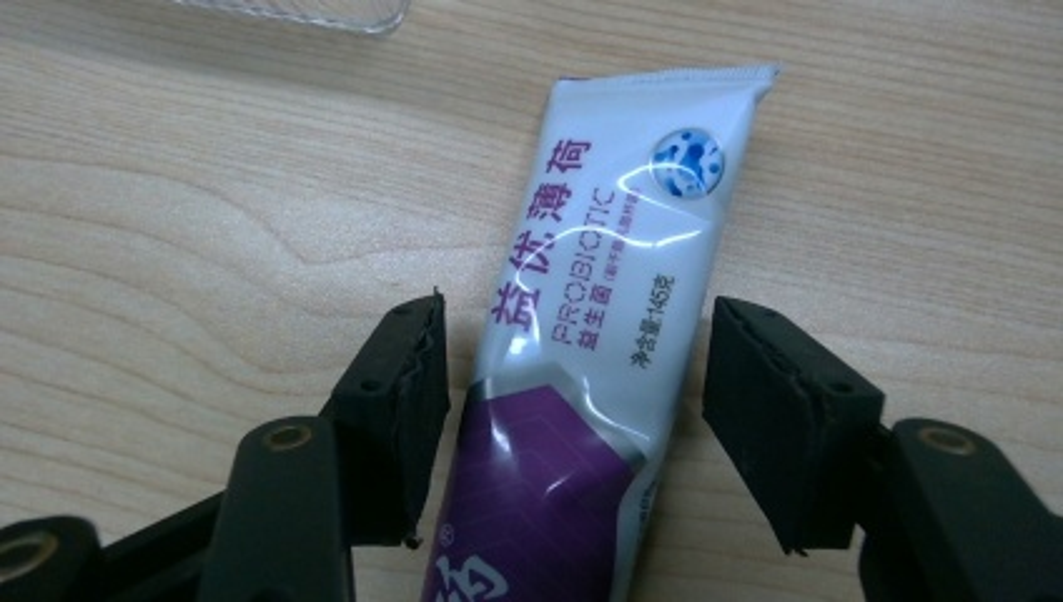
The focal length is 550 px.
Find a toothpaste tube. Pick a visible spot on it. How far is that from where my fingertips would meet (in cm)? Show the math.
Where the fingertips would meet: pixel (573, 332), depth ≈ 11.2 cm
Toothpaste tube: pixel (602, 282), depth ≈ 9.6 cm
Ahead = object depth − fingertip depth = 9.6 − 11.2 = -1.6 cm
Right of the fingertips ≈ 0.4 cm
Down from the fingertips ≈ -1.0 cm
Distance = √(ahead² + right² + down²) = √((-1.6)² + 0.4² + (-1.0)²) = 1.9 cm
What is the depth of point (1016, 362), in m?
0.109
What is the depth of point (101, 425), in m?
0.118
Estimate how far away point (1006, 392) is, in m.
0.108
